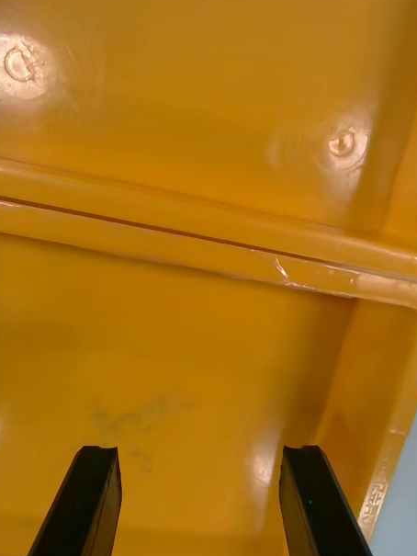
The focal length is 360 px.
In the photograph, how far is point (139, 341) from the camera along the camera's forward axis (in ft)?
0.852

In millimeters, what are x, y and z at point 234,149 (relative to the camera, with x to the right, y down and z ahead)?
(17, -84, 239)

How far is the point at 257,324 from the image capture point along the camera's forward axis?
0.266 m

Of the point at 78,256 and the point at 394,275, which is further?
the point at 78,256

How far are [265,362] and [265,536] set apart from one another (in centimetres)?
16.3

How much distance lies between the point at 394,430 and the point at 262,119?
21.7cm

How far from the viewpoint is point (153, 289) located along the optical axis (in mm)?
253

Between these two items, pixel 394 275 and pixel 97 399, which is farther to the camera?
pixel 97 399

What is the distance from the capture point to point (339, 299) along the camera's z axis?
26.9 centimetres

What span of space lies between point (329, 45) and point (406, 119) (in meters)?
0.072

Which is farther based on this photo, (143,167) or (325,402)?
(325,402)

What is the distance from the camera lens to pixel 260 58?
22.9cm

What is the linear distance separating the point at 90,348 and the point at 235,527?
7.82 inches

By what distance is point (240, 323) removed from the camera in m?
0.265

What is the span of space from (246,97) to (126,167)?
0.293 ft

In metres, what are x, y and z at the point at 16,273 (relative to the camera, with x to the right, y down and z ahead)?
(-0.130, -0.003, 0.241)

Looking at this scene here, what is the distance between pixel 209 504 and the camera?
0.970ft

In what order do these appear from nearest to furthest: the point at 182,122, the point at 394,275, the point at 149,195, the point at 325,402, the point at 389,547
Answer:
the point at 149,195 < the point at 394,275 < the point at 182,122 < the point at 325,402 < the point at 389,547

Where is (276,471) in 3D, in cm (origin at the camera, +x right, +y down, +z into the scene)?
(5.6, 15.9, 29.5)

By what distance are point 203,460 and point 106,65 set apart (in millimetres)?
290

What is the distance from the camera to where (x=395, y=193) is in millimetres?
253

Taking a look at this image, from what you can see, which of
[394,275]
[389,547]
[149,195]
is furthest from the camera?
[389,547]

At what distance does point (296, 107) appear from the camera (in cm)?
23.7
